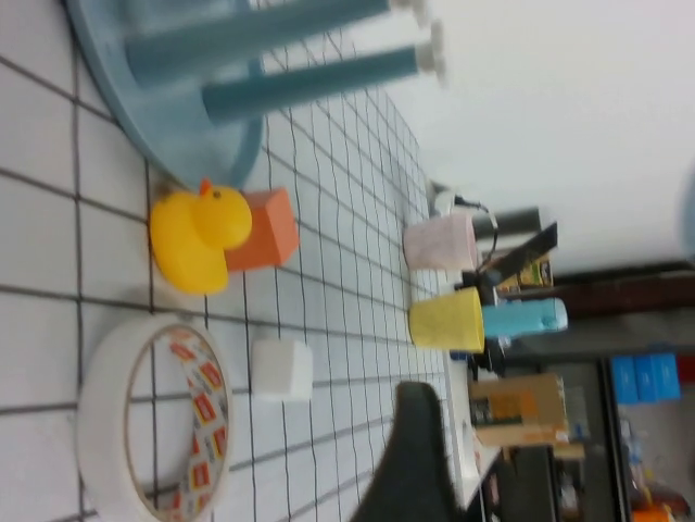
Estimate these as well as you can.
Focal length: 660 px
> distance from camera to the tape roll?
29.9 centimeters
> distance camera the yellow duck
31.4 centimeters
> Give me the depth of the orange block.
36.4 centimeters
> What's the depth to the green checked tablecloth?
There isn't a green checked tablecloth in this view.
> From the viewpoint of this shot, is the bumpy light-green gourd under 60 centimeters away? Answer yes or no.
I can't tell, because I don't see any bumpy light-green gourd.
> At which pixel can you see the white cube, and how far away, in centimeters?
(283, 369), 39.3 centimeters
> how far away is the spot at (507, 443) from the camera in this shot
132.1 centimeters
